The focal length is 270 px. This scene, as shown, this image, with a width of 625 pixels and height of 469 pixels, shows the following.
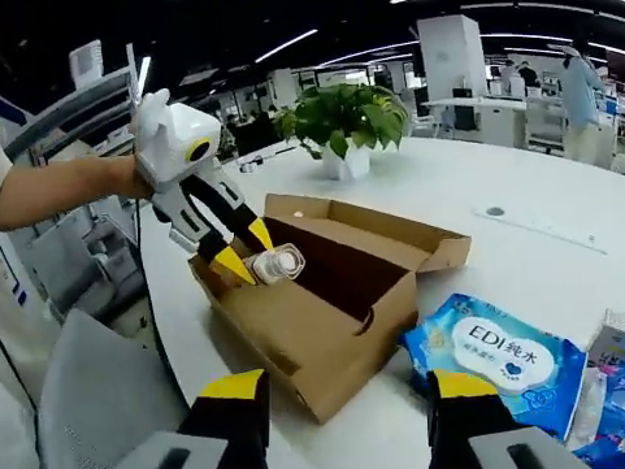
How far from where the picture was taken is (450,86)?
14.070 feet

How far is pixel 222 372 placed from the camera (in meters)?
0.302

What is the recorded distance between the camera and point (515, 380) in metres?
0.154

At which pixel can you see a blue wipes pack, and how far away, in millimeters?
(502, 356), 181 millimeters

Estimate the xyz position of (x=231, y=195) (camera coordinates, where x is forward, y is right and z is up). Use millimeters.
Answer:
(278, -85, 41)

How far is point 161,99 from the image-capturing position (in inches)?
7.56

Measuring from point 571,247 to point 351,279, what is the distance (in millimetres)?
380

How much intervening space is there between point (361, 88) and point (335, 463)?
79.7cm

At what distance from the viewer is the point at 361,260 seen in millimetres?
301

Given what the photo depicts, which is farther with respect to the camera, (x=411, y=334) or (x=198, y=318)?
(x=198, y=318)

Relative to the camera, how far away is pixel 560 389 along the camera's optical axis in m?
0.127

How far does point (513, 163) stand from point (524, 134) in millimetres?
2539

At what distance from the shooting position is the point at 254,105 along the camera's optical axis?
6.021 meters

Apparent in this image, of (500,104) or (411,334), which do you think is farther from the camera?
(500,104)

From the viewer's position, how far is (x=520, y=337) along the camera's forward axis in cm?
19.2

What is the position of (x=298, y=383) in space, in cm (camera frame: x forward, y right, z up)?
(17.7, -1.3, -10.7)

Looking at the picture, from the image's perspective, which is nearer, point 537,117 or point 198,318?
point 198,318

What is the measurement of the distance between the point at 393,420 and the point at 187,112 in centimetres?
33.2
